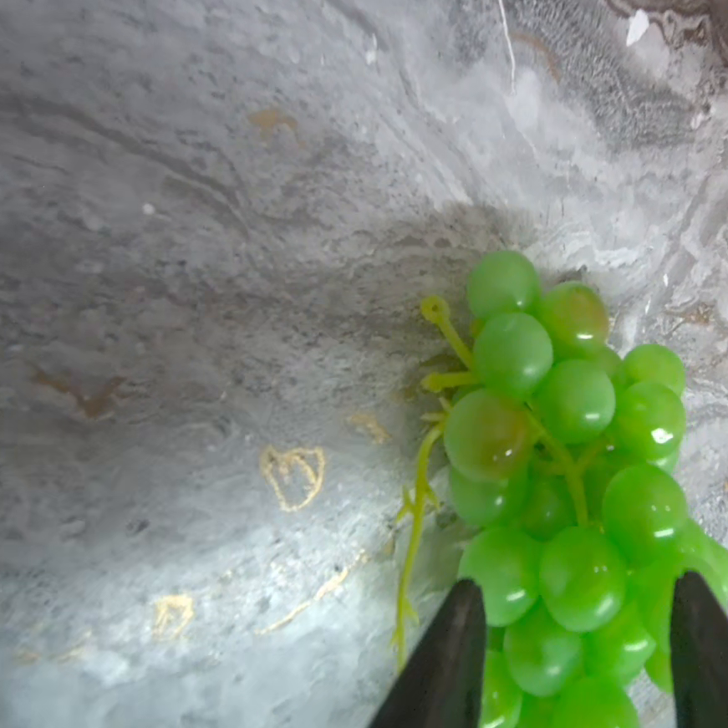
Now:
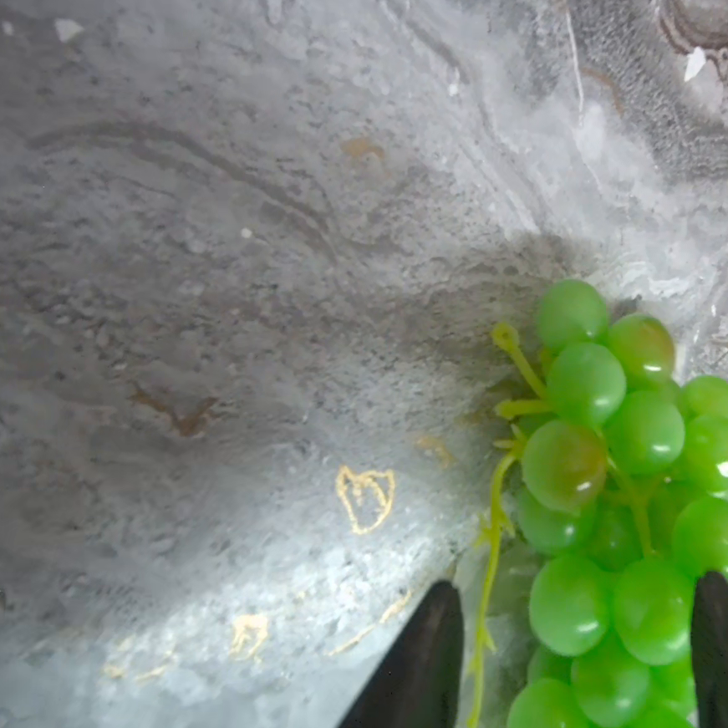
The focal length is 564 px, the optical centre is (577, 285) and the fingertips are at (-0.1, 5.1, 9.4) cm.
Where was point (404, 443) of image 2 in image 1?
[333, 420]
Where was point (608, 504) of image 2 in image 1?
[540, 474]
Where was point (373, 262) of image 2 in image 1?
[289, 236]
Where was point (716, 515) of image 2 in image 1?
[647, 481]
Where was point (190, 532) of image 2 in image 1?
[103, 514]
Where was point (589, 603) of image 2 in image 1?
[516, 572]
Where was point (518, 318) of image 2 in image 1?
[452, 292]
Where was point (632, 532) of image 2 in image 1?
[566, 501]
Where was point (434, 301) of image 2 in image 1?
[359, 275]
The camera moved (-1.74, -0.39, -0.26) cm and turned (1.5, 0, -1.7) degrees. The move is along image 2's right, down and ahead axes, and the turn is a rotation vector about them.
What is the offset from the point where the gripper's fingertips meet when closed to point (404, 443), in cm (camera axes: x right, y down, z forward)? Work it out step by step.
Match in image 1: (333, 420)
Lens distortion: small
With the camera's turn undone = (333, 420) rotated by (-1.5, 0, 1.7) degrees = (327, 428)
Disparity in x = 327 - 404 = -77 px
Pixels from centre = 327 - 577 = -250 px
Depth = (focal length · move right - pixels from centre · move ahead) / disparity = (564 · (-1.74) - (-250) · (-0.26)) / (-77) = (-981.36 - 65) / (-77) = -1046.36 / (-77) = 13.6 cm
Right of the camera ≈ -4.1 cm
Down from the camera ≈ 3.6 cm
Offset = (right, down, depth) - fingertips = (-4.1, 3.6, 13.6) - (-0.1, 5.1, 9.4) = (-4.0, -1.5, 4.2) cm
Between the fingers? no
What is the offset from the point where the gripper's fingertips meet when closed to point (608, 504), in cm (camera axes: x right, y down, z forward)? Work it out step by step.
Match in image 1: (540, 474)
Lens distortion: small
With the camera's turn undone = (540, 474) rotated by (-1.5, 0, 1.7) degrees = (534, 489)
Disparity in x = 534 - 608 = -74 px
Pixels from centre = 534 - 577 = -43 px
Depth = (focal length · move right - pixels from centre · move ahead) / disparity = (564 · (-1.74) - (-43) · (-0.26)) / (-74) = (-981.36 - 11.18) / (-74) = -992.54 / (-74) = 13.4 cm
Right of the camera ≈ 0.7 cm
Down from the camera ≈ 4.9 cm
Offset = (right, down, depth) - fingertips = (0.7, 4.9, 13.4) - (-0.1, 5.1, 9.4) = (0.8, -0.2, 4.0) cm
Between the fingers? no
